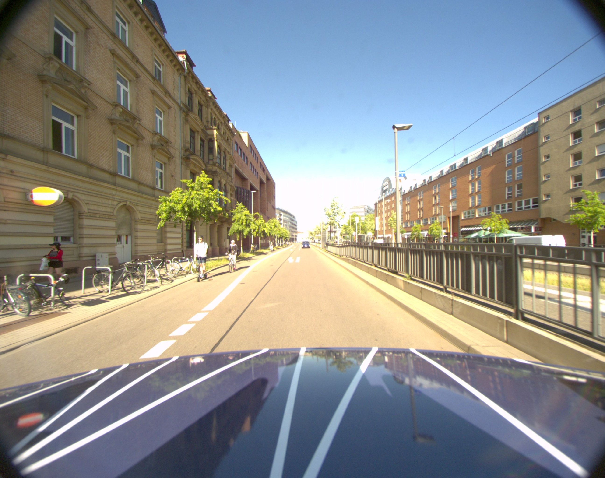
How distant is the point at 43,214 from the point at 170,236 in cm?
787

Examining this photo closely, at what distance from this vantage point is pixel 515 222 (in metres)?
35.5

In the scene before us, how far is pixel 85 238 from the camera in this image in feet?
32.4

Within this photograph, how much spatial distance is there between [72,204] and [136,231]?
11.7 feet

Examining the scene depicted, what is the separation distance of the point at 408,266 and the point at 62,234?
13.9 metres

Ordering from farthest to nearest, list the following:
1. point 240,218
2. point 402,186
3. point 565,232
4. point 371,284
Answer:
point 402,186 > point 565,232 > point 240,218 > point 371,284

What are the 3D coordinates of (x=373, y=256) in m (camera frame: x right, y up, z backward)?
(2.78, -0.62, -8.49)

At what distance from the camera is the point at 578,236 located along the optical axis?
89.2ft

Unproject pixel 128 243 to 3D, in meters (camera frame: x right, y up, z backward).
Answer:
(-10.63, -0.13, -12.89)

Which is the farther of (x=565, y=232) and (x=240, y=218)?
(x=565, y=232)

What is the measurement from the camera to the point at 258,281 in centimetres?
945

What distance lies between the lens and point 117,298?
6.79 meters

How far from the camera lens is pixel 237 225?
2239cm

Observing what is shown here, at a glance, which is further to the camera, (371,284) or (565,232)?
(565,232)

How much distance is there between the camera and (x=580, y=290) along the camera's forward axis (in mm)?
2082

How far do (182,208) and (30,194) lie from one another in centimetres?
590

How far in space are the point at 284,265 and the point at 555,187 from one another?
38.6m

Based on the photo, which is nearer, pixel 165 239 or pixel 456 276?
pixel 456 276

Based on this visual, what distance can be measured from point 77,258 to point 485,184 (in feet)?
182

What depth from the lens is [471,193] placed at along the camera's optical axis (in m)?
43.8

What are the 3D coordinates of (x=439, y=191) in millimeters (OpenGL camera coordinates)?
(34940, 12836, -54560)

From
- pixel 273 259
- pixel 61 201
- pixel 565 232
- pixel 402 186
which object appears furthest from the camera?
pixel 402 186

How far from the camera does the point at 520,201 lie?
1437 inches
